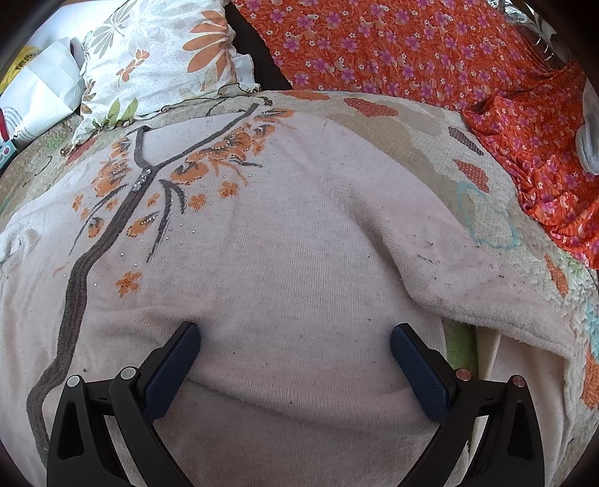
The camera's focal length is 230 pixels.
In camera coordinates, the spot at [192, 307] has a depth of 105 mm.
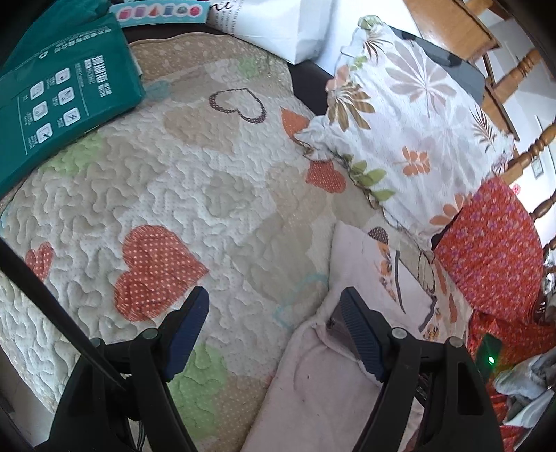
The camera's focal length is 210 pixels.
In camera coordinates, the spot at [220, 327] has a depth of 180 mm.
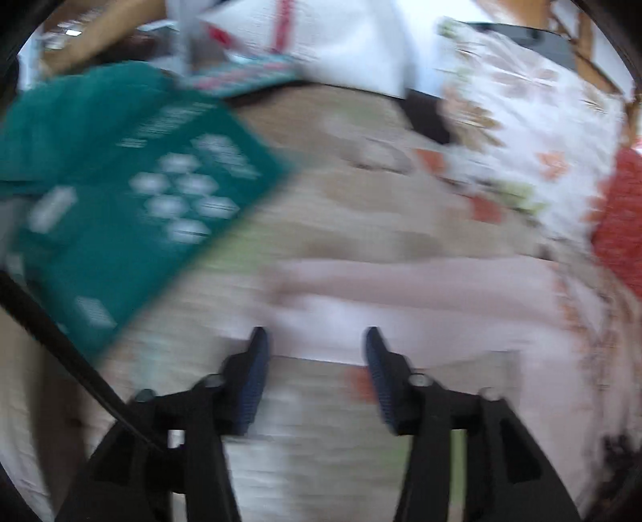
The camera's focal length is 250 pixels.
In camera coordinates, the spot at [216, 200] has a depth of 233 mm.
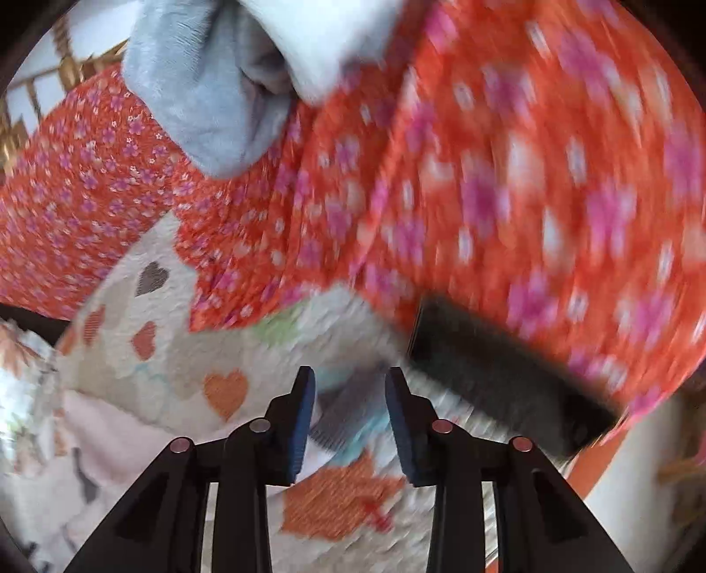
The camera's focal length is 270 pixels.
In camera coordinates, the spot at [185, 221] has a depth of 352 mm.
